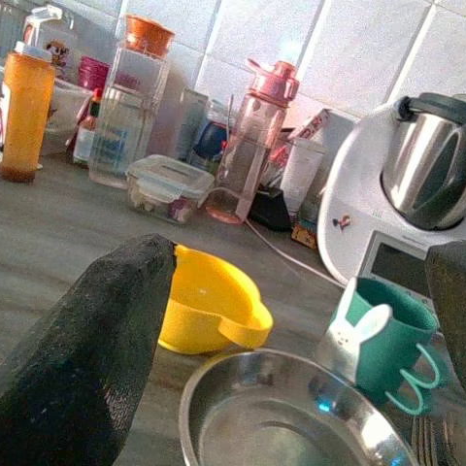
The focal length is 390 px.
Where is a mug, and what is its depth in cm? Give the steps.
Position in the image: (380, 330)
Edges: (331, 319), (443, 373)
Span in the image = √((443 - 331)² + (373 - 319)²) = 124 px
Actual span ≈ 9.5 cm
Distance = focal length · actual span / span in the image = 390 · 9.5 / 124 = 29.9 cm
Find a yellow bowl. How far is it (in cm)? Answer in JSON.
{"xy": [205, 281], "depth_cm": 36.1}
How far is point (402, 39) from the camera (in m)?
0.75
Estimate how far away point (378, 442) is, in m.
0.28
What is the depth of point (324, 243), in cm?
56.4
